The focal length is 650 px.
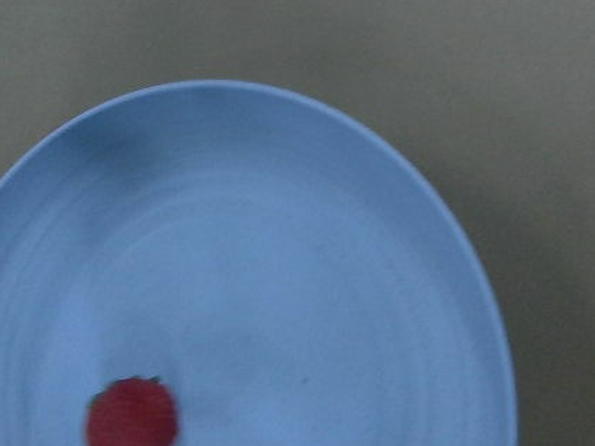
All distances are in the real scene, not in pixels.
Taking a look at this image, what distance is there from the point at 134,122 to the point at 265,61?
0.06m

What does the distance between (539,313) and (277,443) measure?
0.10 m

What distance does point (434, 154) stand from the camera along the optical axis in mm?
229

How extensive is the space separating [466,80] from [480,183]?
38mm

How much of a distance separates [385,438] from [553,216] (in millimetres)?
94

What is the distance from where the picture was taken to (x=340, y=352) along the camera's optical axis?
0.759 ft

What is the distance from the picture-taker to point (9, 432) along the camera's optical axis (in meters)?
0.26

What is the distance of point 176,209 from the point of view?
25.6 cm

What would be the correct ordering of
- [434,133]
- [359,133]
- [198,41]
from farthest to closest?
1. [198,41]
2. [434,133]
3. [359,133]

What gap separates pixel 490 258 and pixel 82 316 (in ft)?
0.53

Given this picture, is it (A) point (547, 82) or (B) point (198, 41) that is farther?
(B) point (198, 41)

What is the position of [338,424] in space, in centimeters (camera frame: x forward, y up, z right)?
(23.0, -7.0, 1.5)

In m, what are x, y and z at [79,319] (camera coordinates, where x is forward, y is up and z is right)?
(0.266, -0.038, -0.086)

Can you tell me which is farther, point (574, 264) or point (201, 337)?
point (201, 337)

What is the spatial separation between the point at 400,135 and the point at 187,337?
110 mm

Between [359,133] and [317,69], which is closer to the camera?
[359,133]

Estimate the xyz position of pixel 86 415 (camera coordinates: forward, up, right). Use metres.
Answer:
(0.262, -0.075, -0.081)

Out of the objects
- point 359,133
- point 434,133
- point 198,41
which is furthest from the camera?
point 198,41

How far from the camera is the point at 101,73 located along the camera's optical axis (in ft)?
0.91

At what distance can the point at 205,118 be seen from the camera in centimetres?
23.6

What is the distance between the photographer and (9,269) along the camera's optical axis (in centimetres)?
25.9

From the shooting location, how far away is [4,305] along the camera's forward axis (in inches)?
10.29

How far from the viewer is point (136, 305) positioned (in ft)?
0.85
